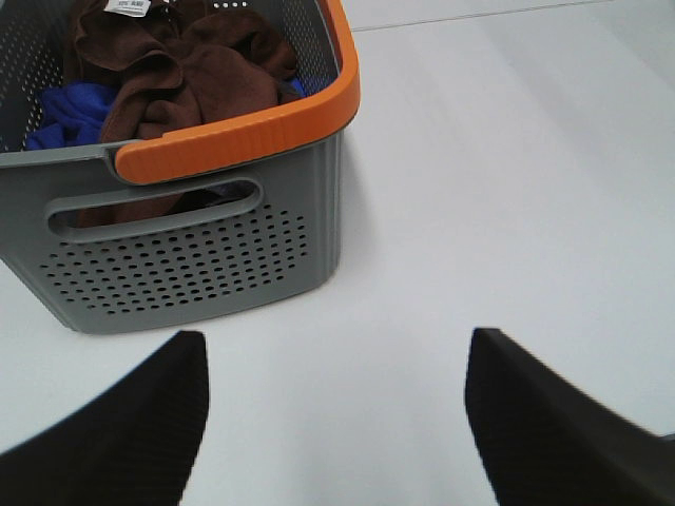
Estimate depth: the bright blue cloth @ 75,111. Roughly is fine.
About 45 cm.
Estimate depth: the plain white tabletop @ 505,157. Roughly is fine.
About 54 cm.
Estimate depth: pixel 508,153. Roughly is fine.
About 54 cm.
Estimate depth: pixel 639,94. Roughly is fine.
About 61 cm.
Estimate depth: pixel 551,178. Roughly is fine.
About 52 cm.
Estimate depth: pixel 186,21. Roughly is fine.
About 56 cm.
